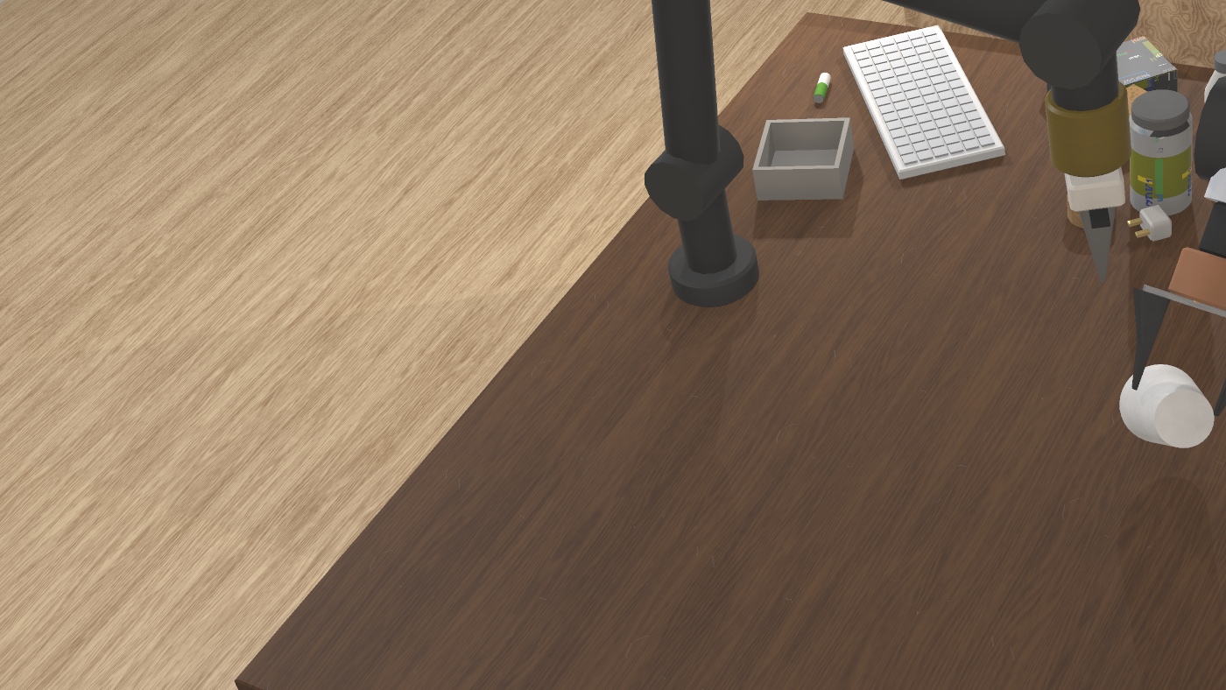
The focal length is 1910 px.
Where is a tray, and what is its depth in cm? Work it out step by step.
Position in the image: (803, 159)
Edge pixels: (755, 159), (851, 158)
Span in the image = √((851 - 755)² + (159 - 158)²) = 96 px
Physical span ≈ 11.7 cm
Depth = focal length · physical span / span in the image = 1910 · 11.7 / 96 = 232.8 cm
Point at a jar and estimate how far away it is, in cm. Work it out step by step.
Position in the image: (1161, 151)
Edge pixels: (1161, 89), (1161, 207)
Span in the image = 207 - 89 = 118 px
Physical span ≈ 13.1 cm
Depth = focal length · physical span / span in the image = 1910 · 13.1 / 118 = 212.0 cm
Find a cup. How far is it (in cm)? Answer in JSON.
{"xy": [1166, 408], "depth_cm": 177.0}
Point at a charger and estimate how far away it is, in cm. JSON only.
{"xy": [1152, 223], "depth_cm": 211.7}
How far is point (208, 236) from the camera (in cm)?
364.5
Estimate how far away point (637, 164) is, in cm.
356.1
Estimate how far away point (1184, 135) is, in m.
2.091
